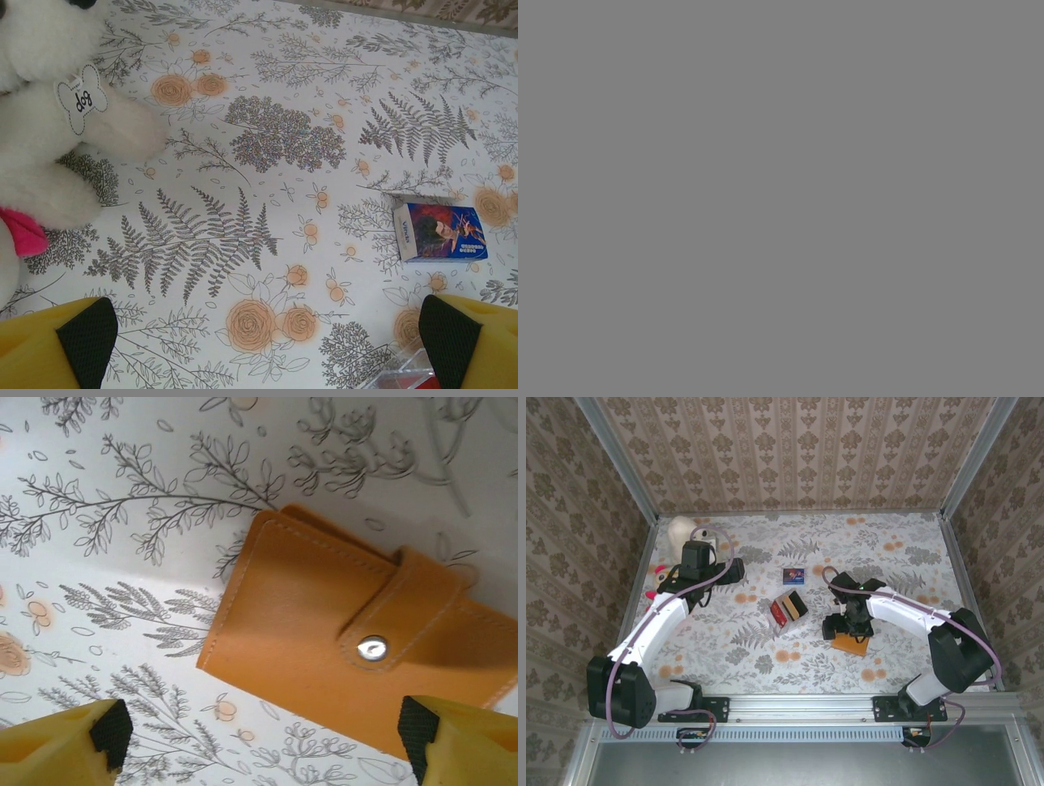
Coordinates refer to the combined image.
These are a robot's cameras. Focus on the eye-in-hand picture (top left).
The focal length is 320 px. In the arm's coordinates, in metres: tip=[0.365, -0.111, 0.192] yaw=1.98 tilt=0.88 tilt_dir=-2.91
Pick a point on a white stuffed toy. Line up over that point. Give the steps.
White stuffed toy: at (49, 97)
Spot straight below the gripper: (222, 324)
Offset right in the image ≈ -0.112 m
Offset up in the image ≈ 0.117 m
Image right, in the arm's axes = (cos(yaw), sin(yaw)) = (cos(1.98), sin(1.98)) = (-0.398, 0.917)
Image up, in the arm's axes = (-sin(yaw), cos(yaw)) = (-0.917, -0.398)
Move = offset right × image right + offset up × image up = -0.112 × (-0.398, 0.917) + 0.117 × (-0.917, -0.398) = (-0.063, -0.149) m
New position = tip + move = (0.365, -0.111) + (-0.063, -0.149) = (0.302, -0.260) m
Length of the move = √((-0.063)² + (-0.149)²) = 0.162 m
Already lined up (within 0.02 m)? 0.162 ≥ 0.02, so no
